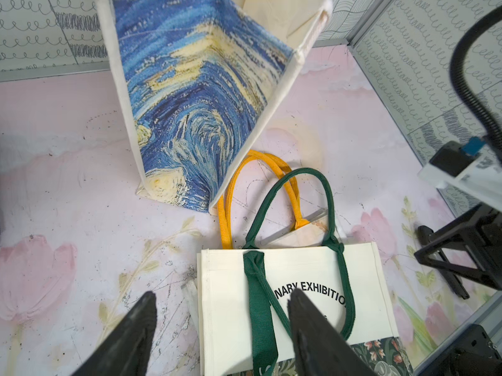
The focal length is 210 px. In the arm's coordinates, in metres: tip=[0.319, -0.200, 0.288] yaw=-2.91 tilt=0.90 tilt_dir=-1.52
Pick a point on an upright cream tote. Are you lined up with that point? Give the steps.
Upright cream tote: pixel (194, 97)
Where the gripper would land if lowered straight down: (187, 287)
Error right in the picture ≈ -0.016 m, after correcting for the viewing angle (in raw pixels, the point is right of the landing spot)
Error up in the picture ≈ 0.168 m
Picture right, in the arm's axes = (cos(yaw), sin(yaw)) = (cos(-2.91), sin(-2.91)) = (-0.973, -0.230)
Picture up, in the arm's axes = (-sin(yaw), cos(yaw)) = (0.230, -0.973)
Move = error right * picture right + error up * picture up = -0.016 * (-0.973, -0.230) + 0.168 * (0.230, -0.973) = (0.054, -0.160) m
Goal = tip + move = (0.319, -0.200) + (0.054, -0.160) = (0.373, -0.360) m
Length of the move = sqrt(0.054^2 + (-0.160)^2) = 0.169 m
Lined up (within 0.02 m)? 0.169 >= 0.02, so no
